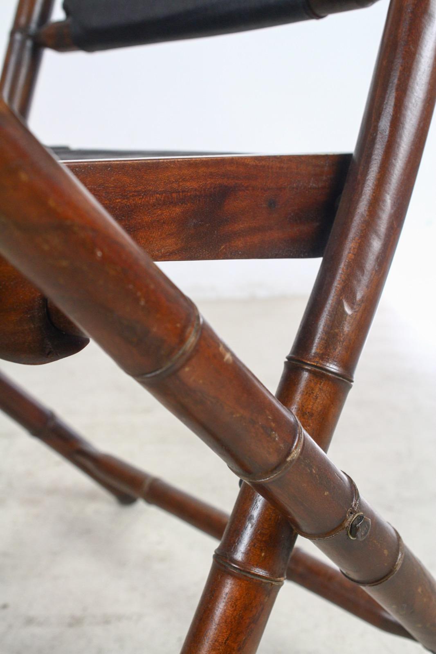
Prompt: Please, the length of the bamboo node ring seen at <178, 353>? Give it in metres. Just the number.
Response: 0.034

